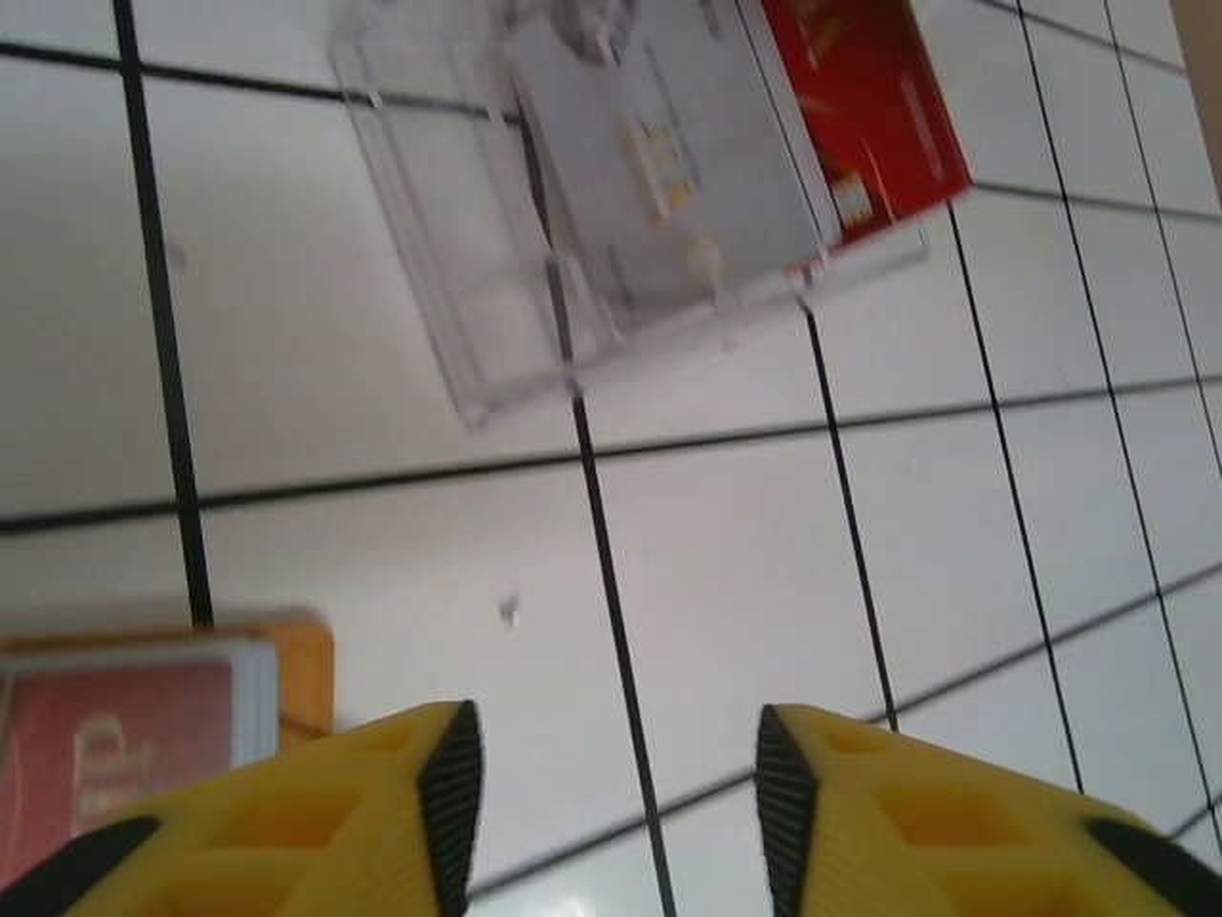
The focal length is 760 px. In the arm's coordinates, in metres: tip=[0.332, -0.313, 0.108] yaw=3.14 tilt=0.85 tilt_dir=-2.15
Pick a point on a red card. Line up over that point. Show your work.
Red card: at (115, 765)
Going straight down, the gripper lands at: (391, 688)
Offset right in the picture ≈ -0.054 m
Offset up in the picture ≈ -0.011 m
Picture right, in the arm's axes = (cos(yaw), sin(yaw)) = (cos(3.14), sin(3.14)) = (-1.000, 0.002)
Picture up, in the arm's axes = (-sin(yaw), cos(yaw)) = (-0.002, -1.000)
Move = offset right * picture right + offset up * picture up = -0.054 * (-1.000, 0.002) + (-0.011) * (-0.002, -1.000) = (0.054, 0.011) m
New position = tip + move = (0.332, -0.313) + (0.054, 0.011) = (0.386, -0.302) m
Distance to move = sqrt(0.054^2 + 0.011^2) = 0.055 m
Lined up to begin with (within 0.02 m)? 0.055 >= 0.02, so no
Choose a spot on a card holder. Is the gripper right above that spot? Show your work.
Card holder: at (302, 669)
Going straight down, the gripper lands at: (391, 688)
Offset right in the picture ≈ -0.021 m
Offset up in the picture ≈ 0.005 m
Picture right, in the arm's axes = (cos(yaw), sin(yaw)) = (cos(3.14), sin(3.14)) = (-1.000, 0.002)
Picture up, in the arm's axes = (-sin(yaw), cos(yaw)) = (-0.002, -1.000)
Move = offset right * picture right + offset up * picture up = -0.021 * (-1.000, 0.002) + 0.005 * (-0.002, -1.000) = (0.021, -0.005) m
New position = tip + move = (0.332, -0.313) + (0.021, -0.005) = (0.353, -0.318) m
Distance to move = sqrt(0.021^2 + (-0.005)^2) = 0.022 m
Lined up (within 0.02 m)? 0.022 >= 0.02, so no
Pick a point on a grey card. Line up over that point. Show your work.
Grey card: at (650, 172)
Going straight down, the gripper lands at: (391, 688)
Offset right in the picture ≈ 0.044 m
Offset up in the picture ≈ 0.125 m
Picture right, in the arm's axes = (cos(yaw), sin(yaw)) = (cos(3.14), sin(3.14)) = (-1.000, 0.002)
Picture up, in the arm's axes = (-sin(yaw), cos(yaw)) = (-0.002, -1.000)
Move = offset right * picture right + offset up * picture up = 0.044 * (-1.000, 0.002) + 0.125 * (-0.002, -1.000) = (-0.044, -0.125) m
New position = tip + move = (0.332, -0.313) + (-0.044, -0.125) = (0.288, -0.438) m
Distance to move = sqrt((-0.044)^2 + (-0.125)^2) = 0.133 m
Lined up to begin with (within 0.02 m)? 0.133 >= 0.02, so no
